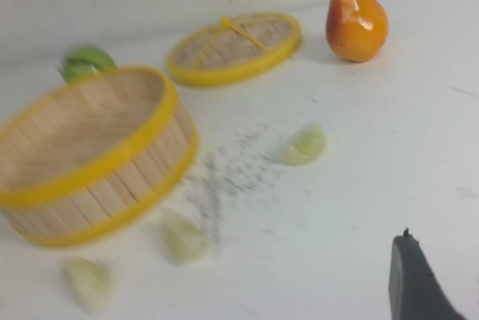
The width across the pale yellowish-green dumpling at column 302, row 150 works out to 1.2 inches.
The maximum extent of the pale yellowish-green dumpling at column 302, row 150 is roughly 1.9 inches.
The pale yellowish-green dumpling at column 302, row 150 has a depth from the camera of 15.0 inches.
